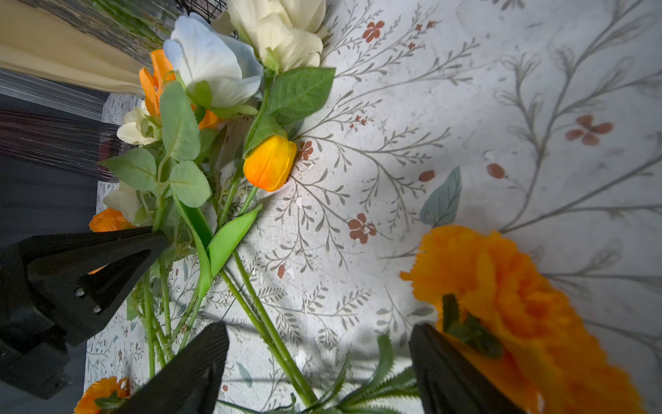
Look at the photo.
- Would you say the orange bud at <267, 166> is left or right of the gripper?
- left
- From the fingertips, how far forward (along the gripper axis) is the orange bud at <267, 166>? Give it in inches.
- 4.2 in
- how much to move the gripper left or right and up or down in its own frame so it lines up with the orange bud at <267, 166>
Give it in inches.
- left: 1.6 in, up: 1.3 in
